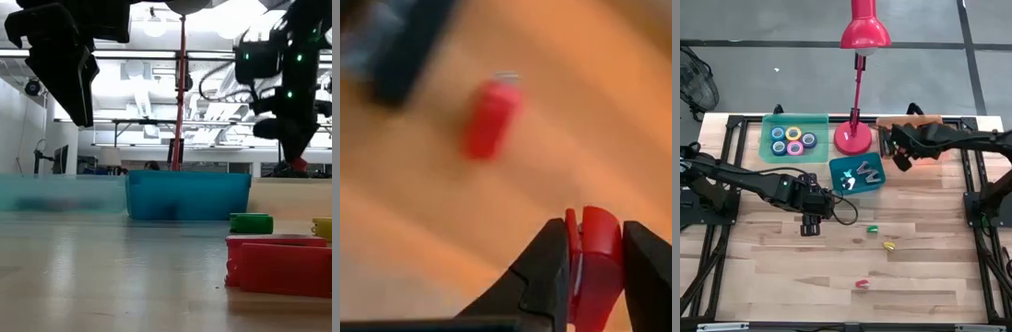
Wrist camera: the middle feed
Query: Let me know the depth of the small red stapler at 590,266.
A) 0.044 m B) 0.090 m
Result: B
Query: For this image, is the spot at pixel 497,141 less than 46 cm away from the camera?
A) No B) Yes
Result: B
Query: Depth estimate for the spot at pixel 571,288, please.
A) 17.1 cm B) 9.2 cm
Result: B
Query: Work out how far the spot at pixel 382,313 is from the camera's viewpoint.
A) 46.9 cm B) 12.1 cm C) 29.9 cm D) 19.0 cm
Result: D
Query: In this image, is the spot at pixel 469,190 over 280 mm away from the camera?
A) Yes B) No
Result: B
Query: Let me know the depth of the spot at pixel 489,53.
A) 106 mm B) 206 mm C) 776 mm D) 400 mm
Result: B
